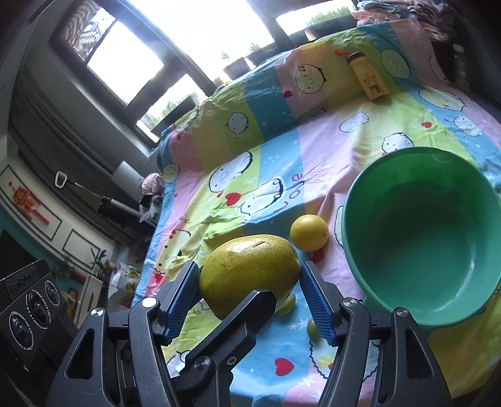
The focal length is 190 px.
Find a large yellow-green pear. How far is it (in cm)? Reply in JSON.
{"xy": [249, 272], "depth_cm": 9.8}
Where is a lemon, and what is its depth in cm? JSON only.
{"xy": [308, 232], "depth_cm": 24.5}
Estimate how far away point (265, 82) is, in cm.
50.3
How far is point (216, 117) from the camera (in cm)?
59.7
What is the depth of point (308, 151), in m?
0.394
